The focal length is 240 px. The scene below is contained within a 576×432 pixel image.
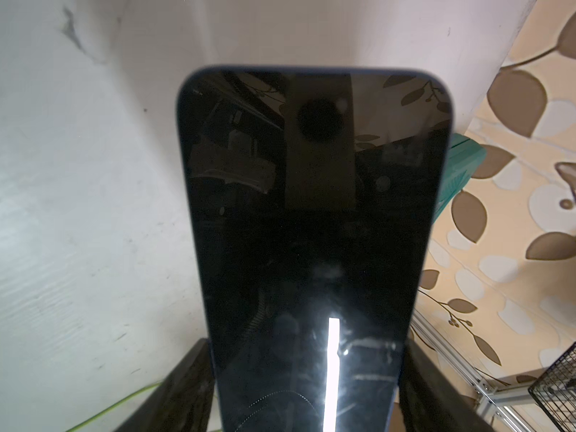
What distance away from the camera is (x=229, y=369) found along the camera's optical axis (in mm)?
91

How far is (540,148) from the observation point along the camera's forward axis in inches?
13.48

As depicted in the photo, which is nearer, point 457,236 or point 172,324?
point 172,324

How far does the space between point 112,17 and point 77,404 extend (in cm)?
25.7

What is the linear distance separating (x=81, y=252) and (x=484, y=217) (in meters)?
0.601

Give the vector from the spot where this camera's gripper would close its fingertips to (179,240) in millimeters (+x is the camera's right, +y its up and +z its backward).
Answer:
(-78, 35, -69)

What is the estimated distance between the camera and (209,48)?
0.356ft

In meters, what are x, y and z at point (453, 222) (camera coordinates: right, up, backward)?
(0.379, -0.015, -0.525)

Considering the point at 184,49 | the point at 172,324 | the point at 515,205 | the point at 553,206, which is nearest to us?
the point at 184,49

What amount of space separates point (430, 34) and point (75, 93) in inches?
9.29

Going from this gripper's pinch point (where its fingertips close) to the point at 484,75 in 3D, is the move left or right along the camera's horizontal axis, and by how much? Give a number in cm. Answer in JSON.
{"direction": "right", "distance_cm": 25.3}

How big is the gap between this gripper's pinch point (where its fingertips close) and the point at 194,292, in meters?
0.141

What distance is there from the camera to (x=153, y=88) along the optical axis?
10.6 centimetres

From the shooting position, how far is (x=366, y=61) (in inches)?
6.49

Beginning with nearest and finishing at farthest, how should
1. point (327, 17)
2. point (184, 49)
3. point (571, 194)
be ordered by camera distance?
point (184, 49)
point (327, 17)
point (571, 194)

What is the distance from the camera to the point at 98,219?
126mm

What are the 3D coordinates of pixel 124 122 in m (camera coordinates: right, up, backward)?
(-0.069, 0.037, -0.108)

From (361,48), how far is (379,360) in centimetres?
16.8

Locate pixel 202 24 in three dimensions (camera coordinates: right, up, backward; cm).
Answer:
(-3.5, 7.4, -10.2)

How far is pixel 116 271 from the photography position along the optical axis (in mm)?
151

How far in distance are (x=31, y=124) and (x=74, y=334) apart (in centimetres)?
12.7

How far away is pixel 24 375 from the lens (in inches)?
6.16

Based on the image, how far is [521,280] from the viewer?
0.453 metres

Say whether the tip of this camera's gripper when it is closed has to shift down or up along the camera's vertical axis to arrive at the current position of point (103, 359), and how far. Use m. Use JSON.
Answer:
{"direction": "down", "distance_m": 0.049}

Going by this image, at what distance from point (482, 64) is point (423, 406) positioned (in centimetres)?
36.5

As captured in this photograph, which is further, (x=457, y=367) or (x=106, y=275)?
(x=457, y=367)

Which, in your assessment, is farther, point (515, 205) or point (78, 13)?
point (515, 205)
